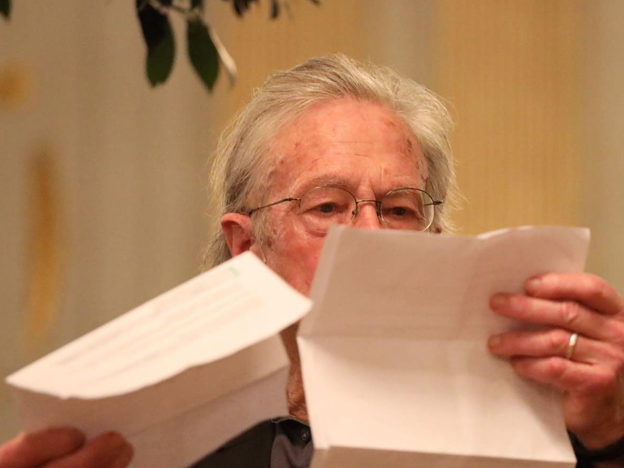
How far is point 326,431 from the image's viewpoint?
95.7 inches

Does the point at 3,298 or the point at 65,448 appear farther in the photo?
the point at 3,298

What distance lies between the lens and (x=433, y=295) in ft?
8.51

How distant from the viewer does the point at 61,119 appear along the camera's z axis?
9479mm

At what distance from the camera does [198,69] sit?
236 centimetres

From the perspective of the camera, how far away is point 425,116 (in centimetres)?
413

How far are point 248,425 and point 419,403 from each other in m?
0.25

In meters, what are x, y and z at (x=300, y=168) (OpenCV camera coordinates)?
(-0.02, -0.11, 3.82)

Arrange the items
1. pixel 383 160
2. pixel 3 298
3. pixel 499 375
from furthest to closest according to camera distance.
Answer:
1. pixel 3 298
2. pixel 383 160
3. pixel 499 375

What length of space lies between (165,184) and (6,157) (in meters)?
0.69

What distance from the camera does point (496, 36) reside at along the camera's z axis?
970 cm

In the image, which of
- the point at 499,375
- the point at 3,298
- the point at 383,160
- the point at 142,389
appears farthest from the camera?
the point at 3,298

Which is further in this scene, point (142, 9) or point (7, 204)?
point (7, 204)

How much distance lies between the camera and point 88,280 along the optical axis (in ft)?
30.4

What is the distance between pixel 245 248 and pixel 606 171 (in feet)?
18.3

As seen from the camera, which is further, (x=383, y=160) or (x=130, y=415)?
(x=383, y=160)

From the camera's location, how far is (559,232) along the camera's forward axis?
261 centimetres

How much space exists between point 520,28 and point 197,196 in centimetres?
164

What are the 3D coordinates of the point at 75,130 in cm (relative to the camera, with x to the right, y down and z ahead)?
(-102, -45, 946)

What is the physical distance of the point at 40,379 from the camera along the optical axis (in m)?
2.11

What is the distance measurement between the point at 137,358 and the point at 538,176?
7.49 metres

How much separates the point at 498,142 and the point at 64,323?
206 centimetres

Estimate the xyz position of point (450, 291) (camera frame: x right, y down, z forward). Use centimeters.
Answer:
(16, 7, 260)
